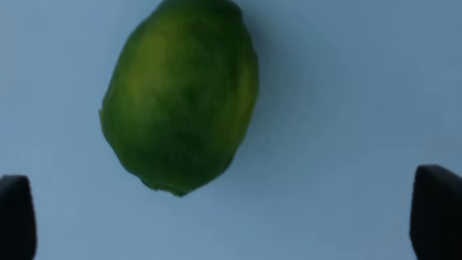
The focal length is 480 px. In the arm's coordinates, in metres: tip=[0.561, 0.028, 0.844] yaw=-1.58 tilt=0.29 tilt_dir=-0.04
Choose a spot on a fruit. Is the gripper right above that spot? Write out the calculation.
Fruit: at (180, 98)
Where the gripper would land: (216, 136)
Error right in the picture ≈ -0.013 m
Error up in the picture ≈ 0.016 m
Picture right, in the arm's axes = (cos(yaw), sin(yaw)) = (cos(-1.58), sin(-1.58)) = (-0.009, -1.000)
Picture up, in the arm's axes = (-sin(yaw), cos(yaw)) = (1.000, -0.009)
Move = error right × picture right + error up × picture up = -0.013 × (-0.009, -1.000) + 0.016 × (1.000, -0.009) = (0.016, 0.013) m
Target = tip + move = (0.561, 0.028) + (0.016, 0.013) = (0.577, 0.041) m
Length of the move = √(0.016² + 0.013²) = 0.021 m
Lined up (within 0.02 m)? 0.021 ≥ 0.02, so no
